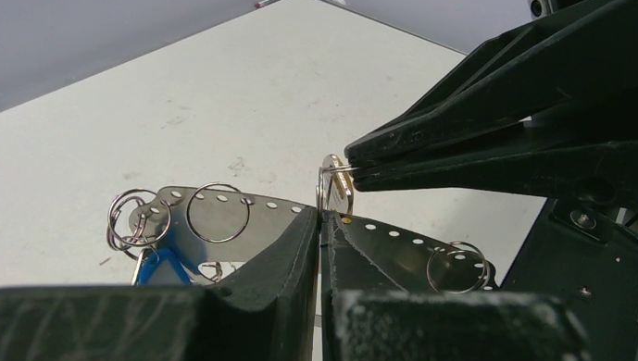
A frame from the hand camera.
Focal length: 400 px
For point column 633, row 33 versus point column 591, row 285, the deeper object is point column 591, row 285.
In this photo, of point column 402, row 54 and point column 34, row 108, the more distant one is point column 402, row 54.
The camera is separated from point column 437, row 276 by 16 centimeters.
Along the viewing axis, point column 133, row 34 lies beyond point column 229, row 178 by 22 centimeters.
